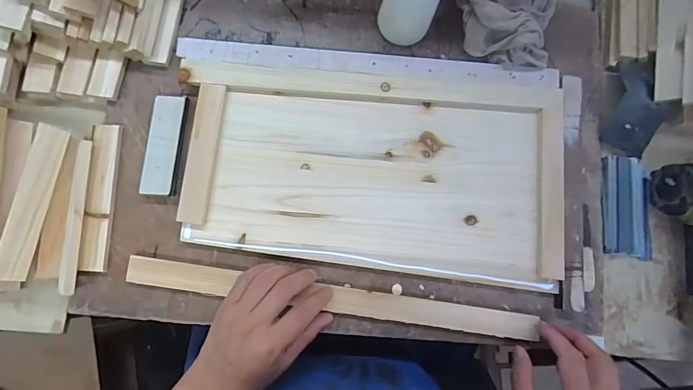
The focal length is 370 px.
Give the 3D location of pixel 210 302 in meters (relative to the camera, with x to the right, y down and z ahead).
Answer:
(-0.145, 0.114, 0.395)

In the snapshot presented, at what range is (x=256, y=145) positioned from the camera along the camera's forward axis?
417 mm

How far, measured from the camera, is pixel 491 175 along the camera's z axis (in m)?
0.43

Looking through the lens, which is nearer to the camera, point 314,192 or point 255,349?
point 255,349

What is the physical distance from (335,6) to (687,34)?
1.424 ft

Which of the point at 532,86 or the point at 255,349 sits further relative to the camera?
the point at 532,86

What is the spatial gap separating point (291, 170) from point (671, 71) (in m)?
0.48

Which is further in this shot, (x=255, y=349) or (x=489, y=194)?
(x=489, y=194)

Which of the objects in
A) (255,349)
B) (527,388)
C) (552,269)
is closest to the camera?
(255,349)

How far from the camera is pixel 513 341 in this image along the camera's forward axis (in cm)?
41.7

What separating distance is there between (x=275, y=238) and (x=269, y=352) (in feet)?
0.39

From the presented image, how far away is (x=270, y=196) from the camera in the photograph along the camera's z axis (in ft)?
1.36

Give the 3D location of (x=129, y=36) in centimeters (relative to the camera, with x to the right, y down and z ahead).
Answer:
(-23.5, -17.1, 40.2)

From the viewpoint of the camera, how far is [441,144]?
17.33 inches

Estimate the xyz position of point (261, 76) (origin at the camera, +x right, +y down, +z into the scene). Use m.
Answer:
(-0.097, -0.135, 0.426)

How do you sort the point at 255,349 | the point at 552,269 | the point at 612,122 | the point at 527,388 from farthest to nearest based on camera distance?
the point at 612,122, the point at 552,269, the point at 527,388, the point at 255,349

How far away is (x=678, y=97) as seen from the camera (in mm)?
453

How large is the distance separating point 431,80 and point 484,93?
0.07m

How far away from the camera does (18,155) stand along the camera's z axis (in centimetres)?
37.1

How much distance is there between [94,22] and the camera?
0.40m

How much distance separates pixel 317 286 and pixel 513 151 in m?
0.28

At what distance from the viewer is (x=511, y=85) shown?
1.500 feet

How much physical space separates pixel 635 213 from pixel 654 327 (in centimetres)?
14.1
